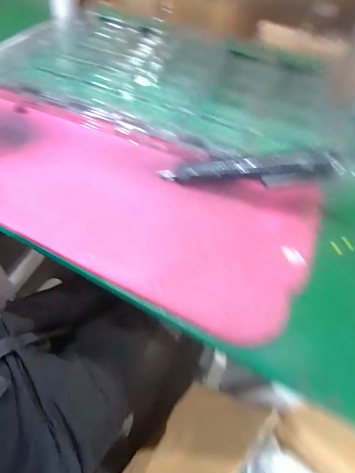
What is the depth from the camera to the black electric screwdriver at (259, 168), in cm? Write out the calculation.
Edge pixels: (158, 176), (339, 164)
Physical span across the line of sight ≈ 25.2 cm
Apparent span = sqrt((339 - 158)^2 + (176 - 164)^2) = 181 px
Focal length ≈ 290 px
Distance = focal length * physical span / apparent span = 290 * 25.2 / 181 = 40.4 cm
